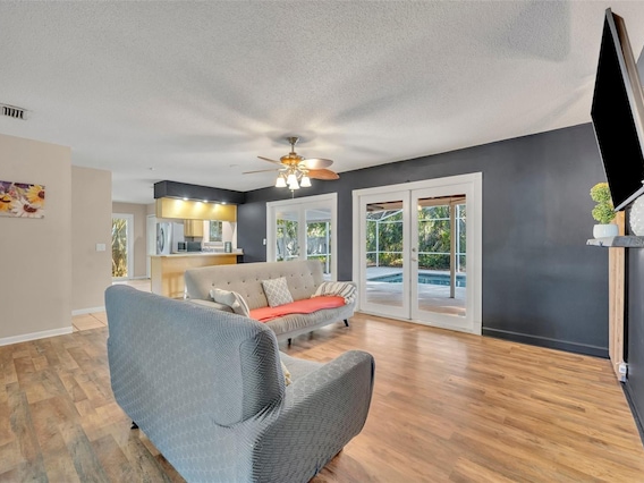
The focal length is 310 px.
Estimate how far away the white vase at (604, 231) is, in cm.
185.7
